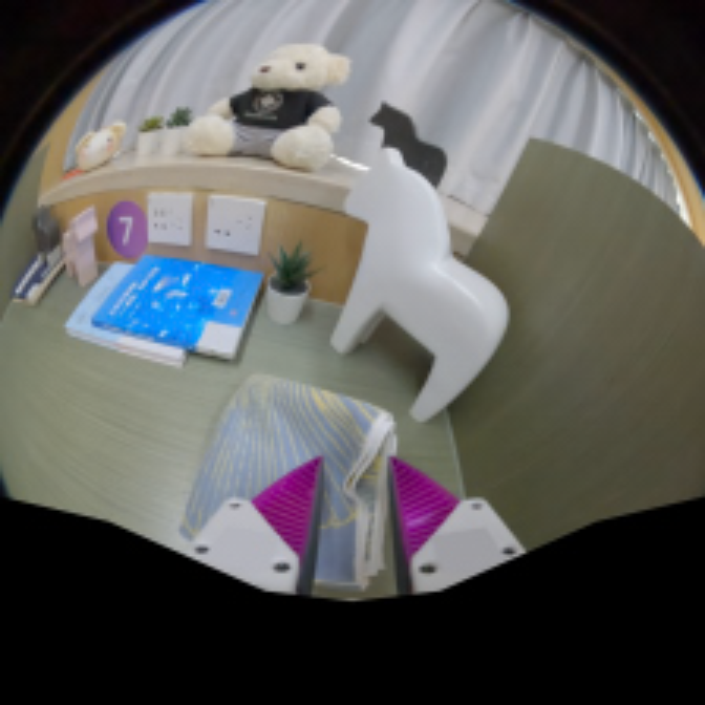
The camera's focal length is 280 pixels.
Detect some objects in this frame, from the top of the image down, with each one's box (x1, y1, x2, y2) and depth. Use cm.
- white horse figurine: [330, 148, 510, 422]; 26.6 cm
- white wall socket: [148, 192, 192, 245]; 30.4 cm
- white wall socket: [205, 195, 264, 255]; 33.5 cm
- potted green plant: [268, 242, 315, 324]; 37.7 cm
- blue book: [91, 255, 264, 359]; 32.6 cm

